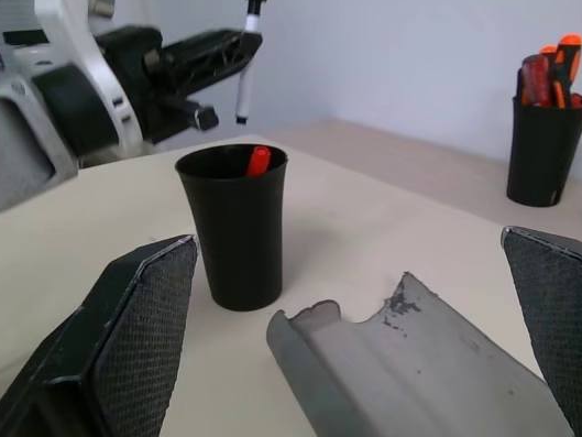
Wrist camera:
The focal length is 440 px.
Q1. Distance of the black cup at [235, 226] from the lens?
A1. Approx. 11 inches

Q2. Depth check: which is nearer the camera, point [207, 229] or point [353, 129]?
A2. Point [207, 229]

Q3. does the red-capped marker at [256, 161] sit closer to the lens than point [508, 185] does
Reply YES or NO.
A3. YES

Q4. What's the distance to point [76, 104] from the camera position?
A4. Approx. 8 inches

